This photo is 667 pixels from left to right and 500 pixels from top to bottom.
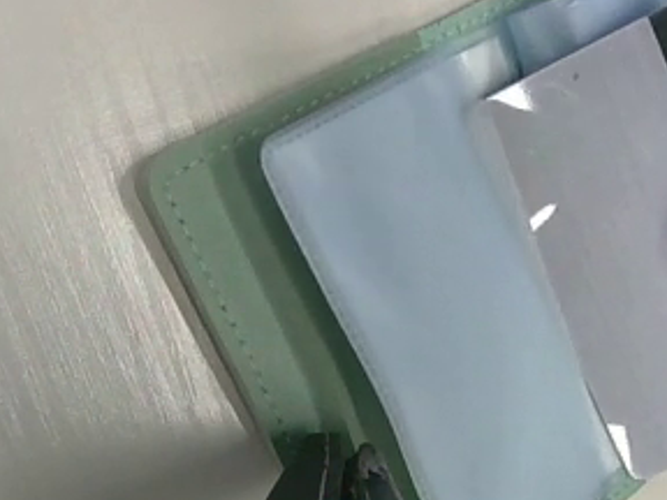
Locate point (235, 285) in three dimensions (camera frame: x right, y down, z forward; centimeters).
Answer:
(-1.6, 0.6, 14.4)

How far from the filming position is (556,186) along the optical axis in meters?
0.164

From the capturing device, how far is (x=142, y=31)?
0.141m

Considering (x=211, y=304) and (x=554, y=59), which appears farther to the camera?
(x=554, y=59)

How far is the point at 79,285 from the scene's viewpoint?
0.439 feet

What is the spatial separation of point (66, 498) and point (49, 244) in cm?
3.8

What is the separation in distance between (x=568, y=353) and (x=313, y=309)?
0.168 ft

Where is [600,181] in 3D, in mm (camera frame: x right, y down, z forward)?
(48, -12, 165)

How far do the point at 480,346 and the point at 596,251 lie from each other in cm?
2.9

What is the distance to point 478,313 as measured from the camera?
15.7 cm

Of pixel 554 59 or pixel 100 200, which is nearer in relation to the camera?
pixel 100 200

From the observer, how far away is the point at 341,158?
147mm

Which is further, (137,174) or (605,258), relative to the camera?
(605,258)

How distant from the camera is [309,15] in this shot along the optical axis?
15.4 cm

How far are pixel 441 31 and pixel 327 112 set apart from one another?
31 mm

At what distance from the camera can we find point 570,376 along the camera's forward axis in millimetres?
167

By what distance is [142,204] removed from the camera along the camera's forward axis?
0.139 meters

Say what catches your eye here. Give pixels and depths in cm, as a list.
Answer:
- grey credit card (656, 234): 16.7 cm
